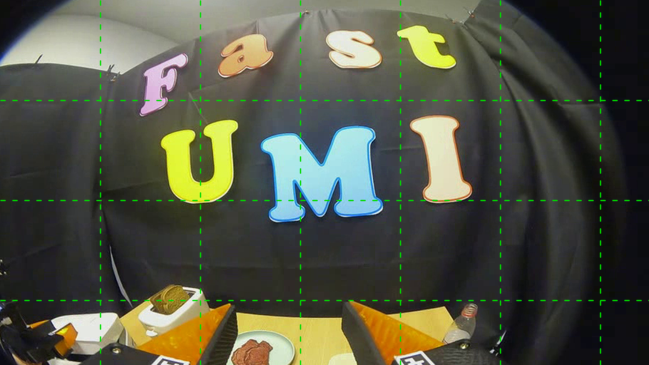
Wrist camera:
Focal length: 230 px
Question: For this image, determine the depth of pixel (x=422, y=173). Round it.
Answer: Pixel (x=422, y=173) sits about 69 cm away.

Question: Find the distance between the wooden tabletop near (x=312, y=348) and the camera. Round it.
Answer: Estimated at 47 cm.

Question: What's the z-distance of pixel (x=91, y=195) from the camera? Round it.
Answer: It's about 67 cm away.

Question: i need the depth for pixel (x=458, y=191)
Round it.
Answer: I'd say 67 cm.

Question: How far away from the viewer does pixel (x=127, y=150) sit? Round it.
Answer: Looks like 73 cm.

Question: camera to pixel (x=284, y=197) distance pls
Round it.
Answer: Close to 72 cm.

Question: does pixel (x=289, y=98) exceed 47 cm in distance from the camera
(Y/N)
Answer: Y

